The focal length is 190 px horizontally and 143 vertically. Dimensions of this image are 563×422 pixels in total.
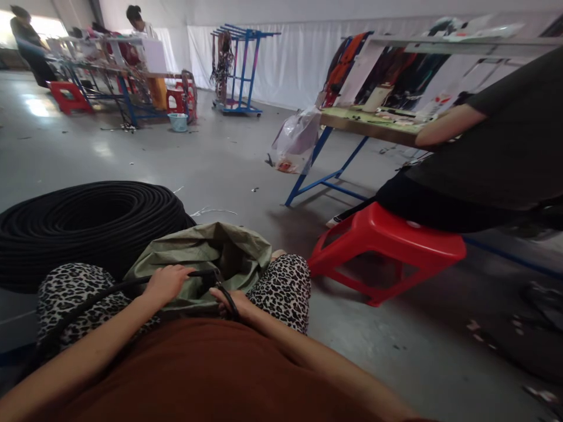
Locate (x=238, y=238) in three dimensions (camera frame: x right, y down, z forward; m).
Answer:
(-0.185, 0.153, 0.761)

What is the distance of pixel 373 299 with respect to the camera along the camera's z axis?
100.7cm

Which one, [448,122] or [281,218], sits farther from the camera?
[281,218]

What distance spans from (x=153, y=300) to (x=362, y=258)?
4.456ft

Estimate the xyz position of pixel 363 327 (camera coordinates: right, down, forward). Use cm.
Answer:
(33.3, 66.3, 90.6)

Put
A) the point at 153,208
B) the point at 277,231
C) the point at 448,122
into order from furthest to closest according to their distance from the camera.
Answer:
the point at 277,231 > the point at 153,208 > the point at 448,122

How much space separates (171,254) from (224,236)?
0.859 ft

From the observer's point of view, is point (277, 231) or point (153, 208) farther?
point (277, 231)

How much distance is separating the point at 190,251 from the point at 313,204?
1109 millimetres

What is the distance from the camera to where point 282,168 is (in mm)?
1150

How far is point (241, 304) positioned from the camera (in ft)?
1.286

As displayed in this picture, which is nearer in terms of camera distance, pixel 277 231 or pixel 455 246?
pixel 455 246

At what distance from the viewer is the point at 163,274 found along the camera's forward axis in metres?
0.363

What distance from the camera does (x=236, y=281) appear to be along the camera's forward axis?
69.1cm

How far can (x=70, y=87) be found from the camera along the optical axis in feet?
7.208

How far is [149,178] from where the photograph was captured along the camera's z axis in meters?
1.340

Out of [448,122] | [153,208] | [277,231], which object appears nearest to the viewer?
[448,122]

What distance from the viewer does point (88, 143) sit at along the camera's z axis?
154.0 centimetres

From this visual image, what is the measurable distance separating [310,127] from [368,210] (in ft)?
1.889

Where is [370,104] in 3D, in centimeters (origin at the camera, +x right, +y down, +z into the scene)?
(46.0, -77.0, 113.5)

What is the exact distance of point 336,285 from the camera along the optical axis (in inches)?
40.94

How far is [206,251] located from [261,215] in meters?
0.603

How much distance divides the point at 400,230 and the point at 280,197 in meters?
0.909
